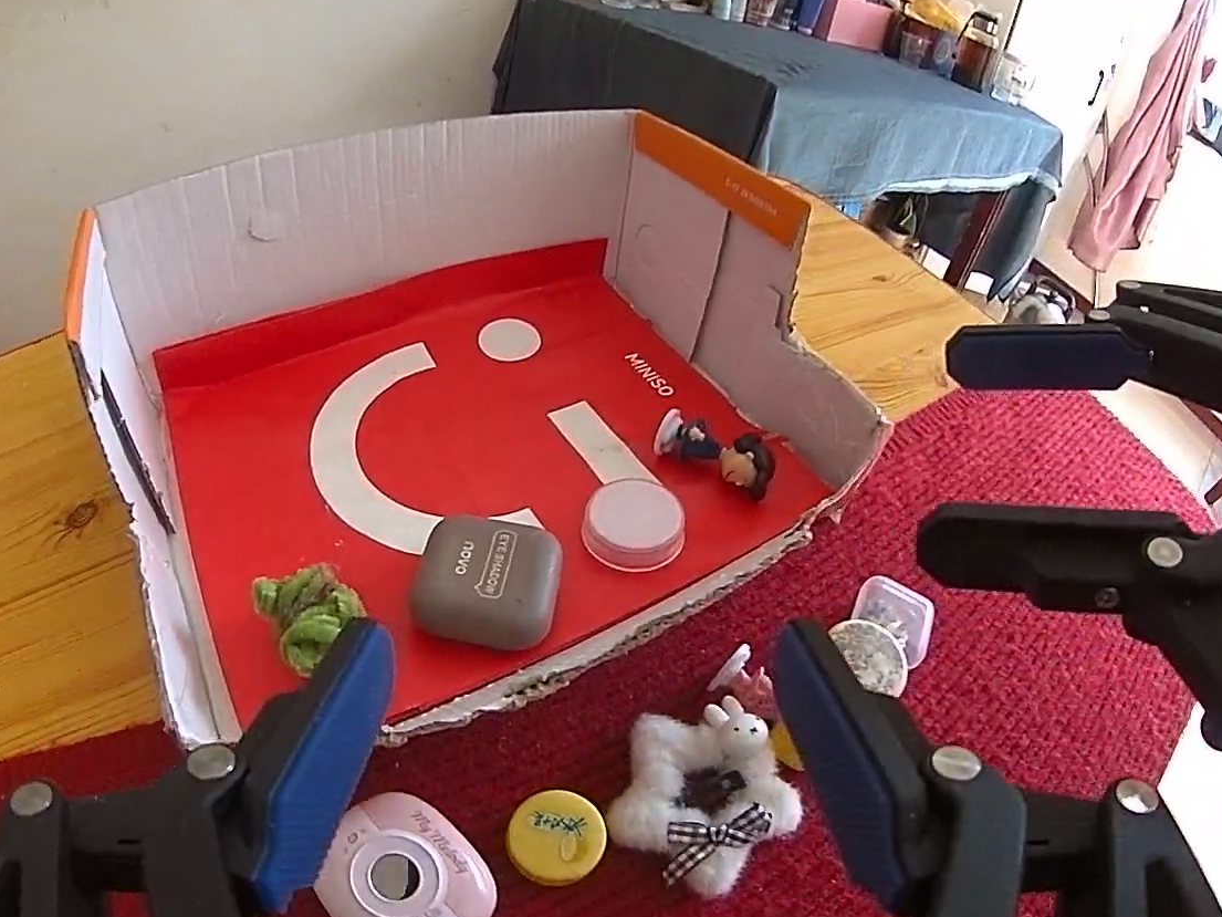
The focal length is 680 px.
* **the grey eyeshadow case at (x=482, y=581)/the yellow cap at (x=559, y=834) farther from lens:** grey eyeshadow case
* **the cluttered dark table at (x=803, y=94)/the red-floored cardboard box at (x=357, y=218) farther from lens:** cluttered dark table
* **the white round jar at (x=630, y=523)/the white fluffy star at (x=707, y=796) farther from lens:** white round jar
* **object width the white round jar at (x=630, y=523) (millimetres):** 40
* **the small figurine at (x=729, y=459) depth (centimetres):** 28.3
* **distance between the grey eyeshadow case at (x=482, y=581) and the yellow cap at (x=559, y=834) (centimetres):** 8.8
